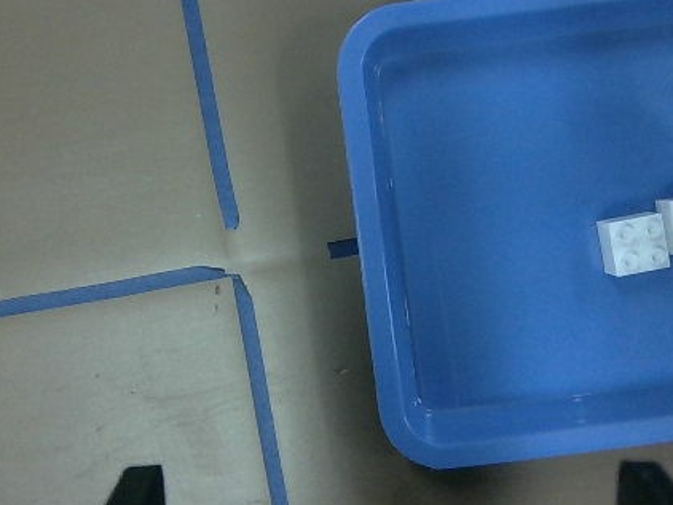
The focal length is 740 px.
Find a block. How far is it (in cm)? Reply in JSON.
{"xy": [632, 242], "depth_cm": 42.7}
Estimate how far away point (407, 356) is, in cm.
44.1
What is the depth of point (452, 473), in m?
0.454
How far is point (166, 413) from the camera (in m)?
0.453
